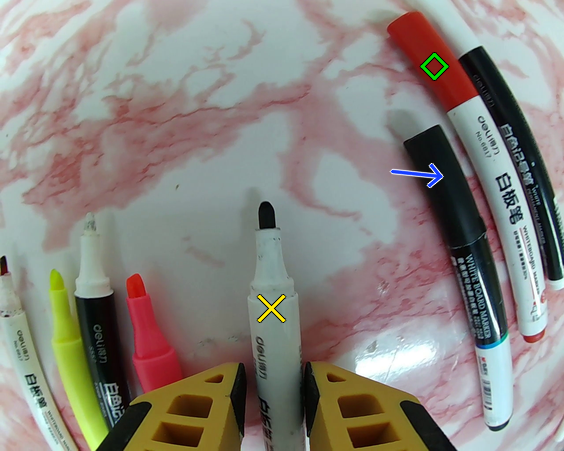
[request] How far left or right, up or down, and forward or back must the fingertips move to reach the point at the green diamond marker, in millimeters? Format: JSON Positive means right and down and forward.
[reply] {"right_mm": 62, "down_mm": -96, "forward_mm": 32}
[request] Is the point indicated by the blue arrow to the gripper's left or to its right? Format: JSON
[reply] {"value": "right"}
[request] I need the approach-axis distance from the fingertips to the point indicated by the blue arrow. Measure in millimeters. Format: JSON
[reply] {"value_mm": 14}
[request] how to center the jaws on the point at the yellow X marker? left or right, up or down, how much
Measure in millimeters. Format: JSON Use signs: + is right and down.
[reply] {"right_mm": 5, "down_mm": -28}
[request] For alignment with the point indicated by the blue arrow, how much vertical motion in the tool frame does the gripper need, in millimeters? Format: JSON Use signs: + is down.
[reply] {"down_mm": -60}
